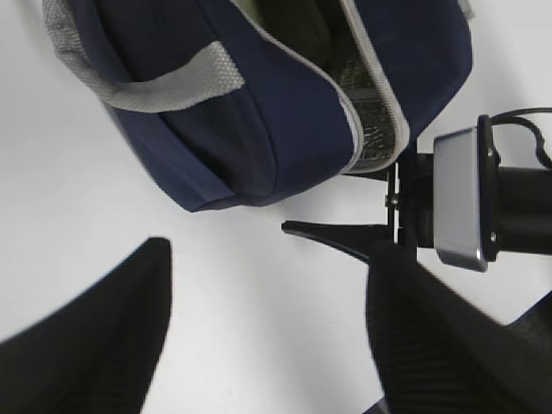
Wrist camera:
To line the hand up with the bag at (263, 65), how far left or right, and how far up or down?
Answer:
left 0.1 inches and up 1.5 inches
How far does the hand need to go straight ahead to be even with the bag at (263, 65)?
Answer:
approximately 3.2 inches
